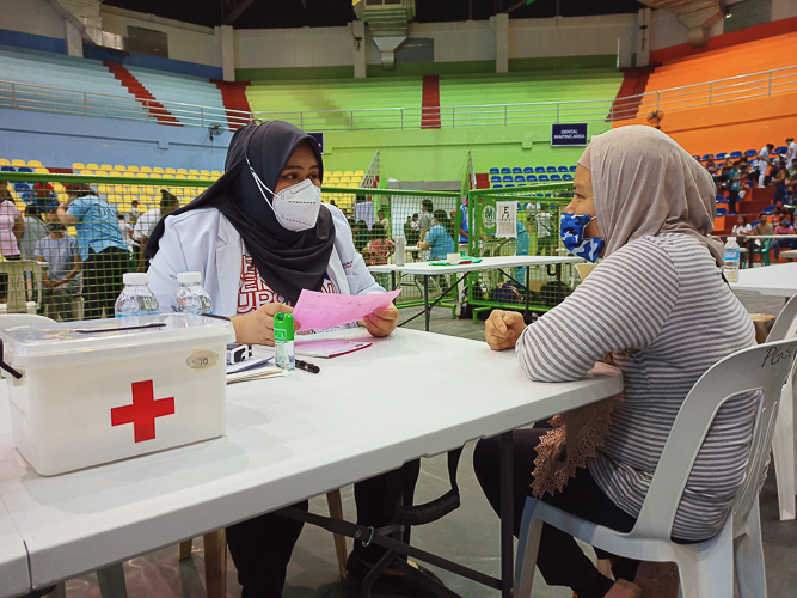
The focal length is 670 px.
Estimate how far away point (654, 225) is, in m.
1.289
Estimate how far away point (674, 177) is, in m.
1.304
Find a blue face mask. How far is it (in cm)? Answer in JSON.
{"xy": [577, 237], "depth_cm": 147.3}
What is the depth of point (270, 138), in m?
1.888
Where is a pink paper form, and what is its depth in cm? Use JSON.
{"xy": [337, 307], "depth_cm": 148.4}
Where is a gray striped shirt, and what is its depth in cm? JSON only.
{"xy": [657, 367], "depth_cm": 126.3}
